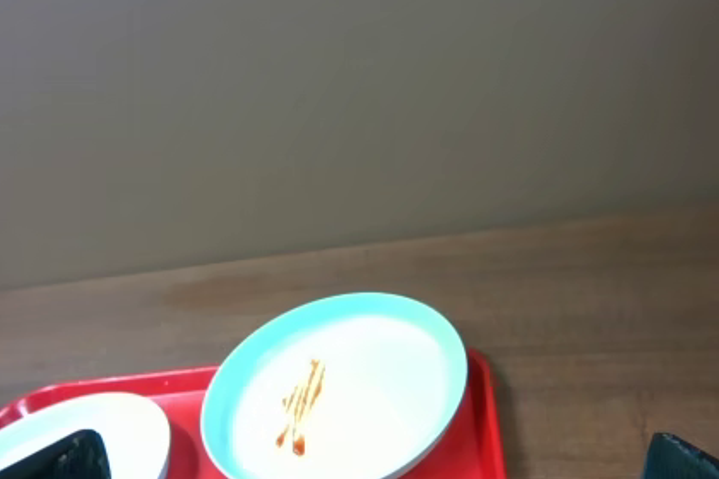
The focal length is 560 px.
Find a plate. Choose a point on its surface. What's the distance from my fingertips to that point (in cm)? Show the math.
Where the fingertips would meet: at (373, 458), depth ≈ 9.5 cm
Plate: at (363, 349), depth ≈ 43.1 cm
Ahead = object depth - fingertip depth = 43.1 - 9.5 = 33.6 cm
Right of the fingertips ≈ -0.9 cm
Down from the fingertips ≈ 3.9 cm
Straight-line distance = √(ahead² + right² + down²) = √(33.6² + (-0.9)² + 3.9²) = 33.8 cm
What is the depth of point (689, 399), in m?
0.34
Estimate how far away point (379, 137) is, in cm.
59.8
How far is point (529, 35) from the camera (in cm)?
53.0
